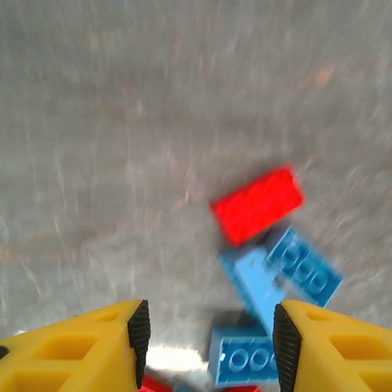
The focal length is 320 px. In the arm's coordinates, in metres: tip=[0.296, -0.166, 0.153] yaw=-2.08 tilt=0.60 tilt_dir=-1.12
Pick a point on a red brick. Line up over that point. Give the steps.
Red brick: at (258, 204)
Going straight down, the gripper lands at: (142, 253)
Error right in the image ~ 0.078 m
Error up in the image ~ 0.033 m
Image right, in the arm's axes = (cos(yaw), sin(yaw)) = (cos(-2.08), sin(-2.08)) = (-0.487, -0.873)
Image up, in the arm's axes = (-sin(yaw), cos(yaw)) = (0.873, -0.487)
Move = error right * image right + error up * image up = 0.078 * (-0.487, -0.873) + 0.033 * (0.873, -0.487) = (-0.009, -0.084) m
New position = tip + move = (0.296, -0.166) + (-0.009, -0.084) = (0.287, -0.250) m
Distance to move = sqrt((-0.009)**2 + (-0.084)**2) = 0.084 m
Lined up already (within 0.02 m)? 0.084 >= 0.02, so no
